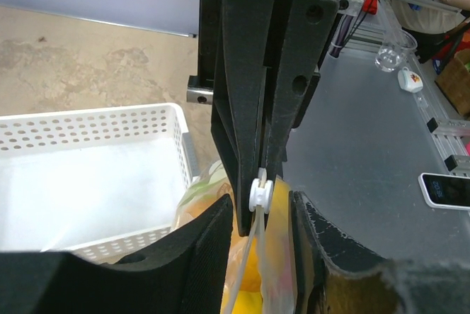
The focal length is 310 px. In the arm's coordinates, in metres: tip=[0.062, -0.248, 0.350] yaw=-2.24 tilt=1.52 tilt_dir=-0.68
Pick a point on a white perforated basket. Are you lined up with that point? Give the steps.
White perforated basket: at (85, 172)
Spot straight below the gripper: (264, 196)
Gap right in the image: about -0.225 m
Gap up in the image: about 0.192 m
Image right, in the arm's axes = (cos(yaw), sin(yaw)) = (cos(-2.24), sin(-2.24)) = (-0.620, -0.784)
Image up, in the arm's axes = (-sin(yaw), cos(yaw)) = (0.784, -0.620)
Move = gap right * image right + gap up * image up = -0.225 * (-0.620, -0.784) + 0.192 * (0.784, -0.620) = (0.290, 0.057) m
New position = tip + move = (0.062, -0.248) + (0.290, 0.057) = (0.352, -0.191) m
Distance to move = sqrt(0.290^2 + 0.057^2) = 0.296 m
Lined up (within 0.02 m)? 0.296 >= 0.02, so no
